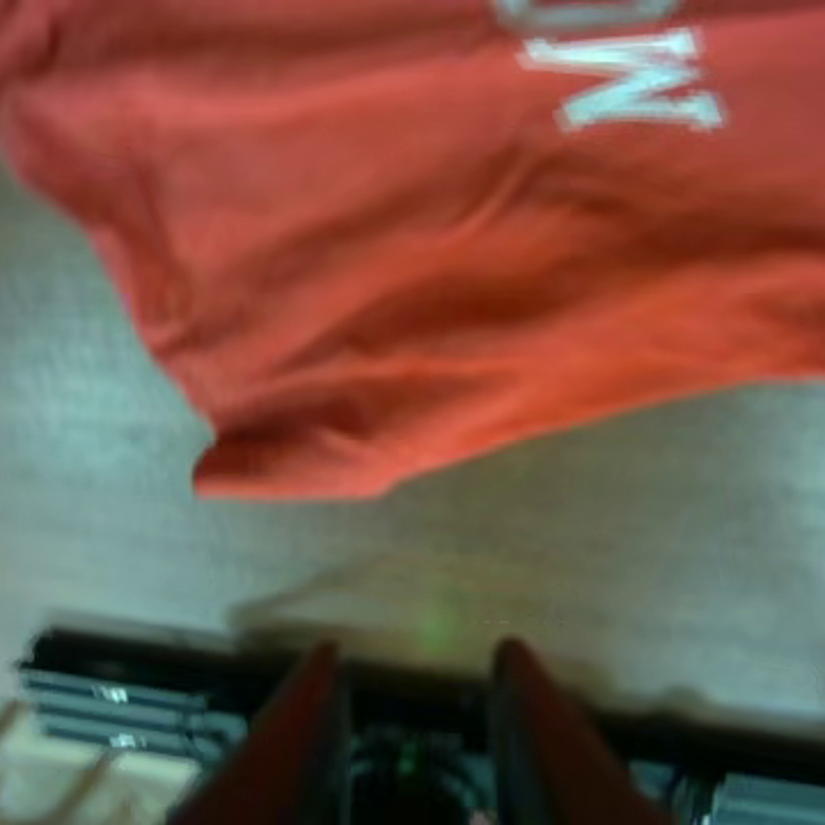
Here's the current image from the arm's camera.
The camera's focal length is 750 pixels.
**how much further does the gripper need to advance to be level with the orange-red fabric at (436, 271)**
About 15.6 cm.

